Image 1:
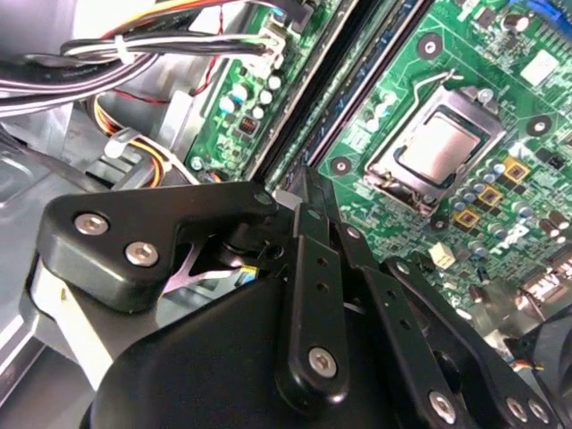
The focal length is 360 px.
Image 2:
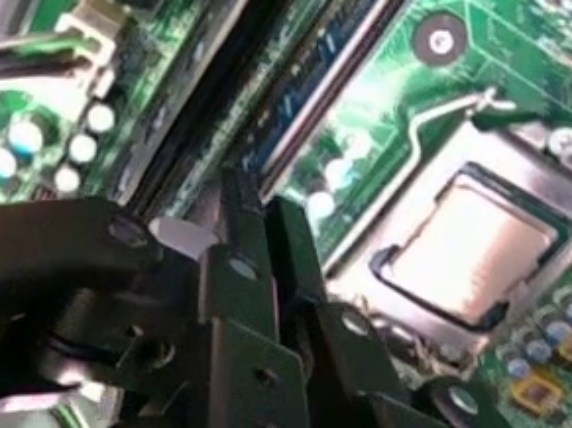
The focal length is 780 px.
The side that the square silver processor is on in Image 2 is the right.
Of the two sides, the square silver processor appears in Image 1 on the right.
